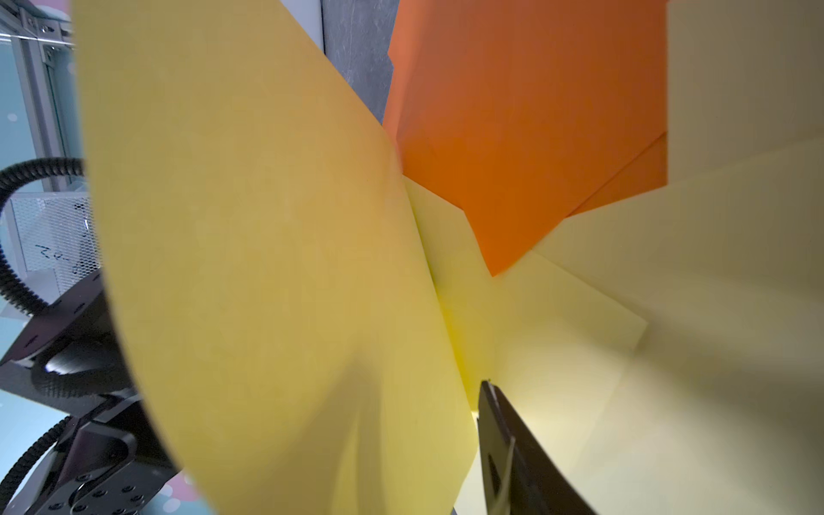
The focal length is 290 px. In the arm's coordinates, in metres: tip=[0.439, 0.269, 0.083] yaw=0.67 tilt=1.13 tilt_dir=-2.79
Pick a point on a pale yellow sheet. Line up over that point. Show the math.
Pale yellow sheet: at (705, 252)
Going straight down, the gripper lands at: (549, 362)
Gap right in the picture: about 0.044 m
Gap up in the picture: about 0.052 m
Picture right, in the arm's axes = (cos(yaw), sin(yaw)) = (cos(0.67), sin(0.67)) = (0.784, 0.621)
Picture up, in the arm's axes = (-sin(yaw), cos(yaw)) = (-0.621, 0.784)
Move = gap right * picture right + gap up * picture up = 0.044 * (0.784, 0.621) + 0.052 * (-0.621, 0.784) = (0.002, 0.068) m
Target = tip + move = (0.439, 0.269) + (0.002, 0.068) = (0.441, 0.337) m
Length of the move = sqrt(0.002^2 + 0.068^2) = 0.068 m
Lined up before moving (within 0.02 m)? 0.068 >= 0.02, so no
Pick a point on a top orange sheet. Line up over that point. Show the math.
Top orange sheet: at (528, 101)
Going straight down, the gripper lands at: (549, 362)
Gap right in the picture: about -0.017 m
Gap up in the picture: about 0.103 m
Picture right, in the arm's axes = (cos(yaw), sin(yaw)) = (cos(0.67), sin(0.67)) = (0.784, 0.621)
Picture up, in the arm's axes = (-sin(yaw), cos(yaw)) = (-0.621, 0.784)
Move = gap right * picture right + gap up * picture up = -0.017 * (0.784, 0.621) + 0.103 * (-0.621, 0.784) = (-0.077, 0.070) m
Target = tip + move = (0.439, 0.269) + (-0.077, 0.070) = (0.362, 0.339) m
Length of the move = sqrt((-0.077)^2 + 0.070^2) = 0.104 m
Lined up before moving (within 0.02 m)? 0.104 >= 0.02, so no
